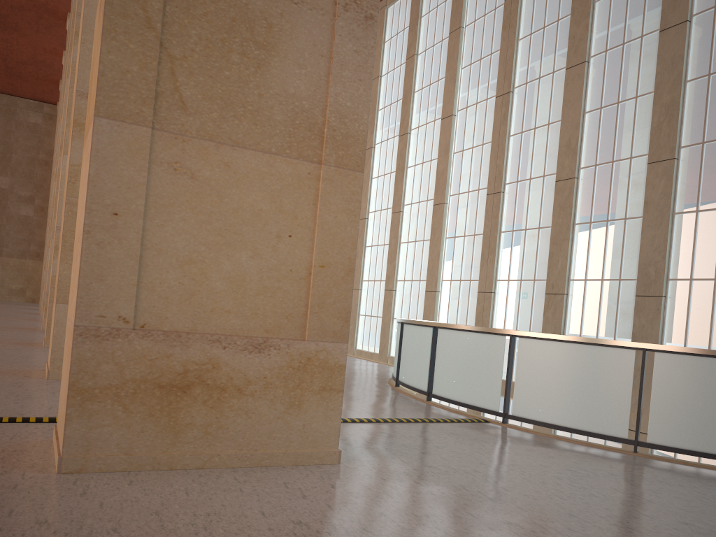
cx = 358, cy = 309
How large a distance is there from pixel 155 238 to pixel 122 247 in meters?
0.34

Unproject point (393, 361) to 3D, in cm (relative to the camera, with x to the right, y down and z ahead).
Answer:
(154, 230, 2697)

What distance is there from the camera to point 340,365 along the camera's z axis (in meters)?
7.43

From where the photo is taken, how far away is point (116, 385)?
6.27 meters

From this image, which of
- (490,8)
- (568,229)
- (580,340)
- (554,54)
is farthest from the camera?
(490,8)

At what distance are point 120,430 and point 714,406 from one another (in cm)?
837

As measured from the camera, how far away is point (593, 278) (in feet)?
58.2

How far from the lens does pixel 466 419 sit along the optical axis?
1148 centimetres

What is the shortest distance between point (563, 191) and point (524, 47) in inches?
233

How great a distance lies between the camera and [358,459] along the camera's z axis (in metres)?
7.75

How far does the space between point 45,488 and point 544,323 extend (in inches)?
633

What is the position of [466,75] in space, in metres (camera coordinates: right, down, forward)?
(4.21, -9.10, 24.14)

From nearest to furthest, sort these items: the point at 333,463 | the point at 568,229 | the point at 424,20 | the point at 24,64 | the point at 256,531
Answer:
the point at 256,531 → the point at 333,463 → the point at 568,229 → the point at 424,20 → the point at 24,64

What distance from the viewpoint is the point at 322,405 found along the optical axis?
734 centimetres

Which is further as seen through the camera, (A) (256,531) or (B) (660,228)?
(B) (660,228)

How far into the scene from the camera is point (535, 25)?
20853 mm

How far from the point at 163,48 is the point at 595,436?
8.54m

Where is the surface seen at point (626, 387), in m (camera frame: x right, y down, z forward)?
(4.33, 1.27, 10.00)

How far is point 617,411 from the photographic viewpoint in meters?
10.1

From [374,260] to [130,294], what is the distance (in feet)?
77.0

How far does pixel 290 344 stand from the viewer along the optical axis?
7.12 m

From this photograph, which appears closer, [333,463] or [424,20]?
[333,463]
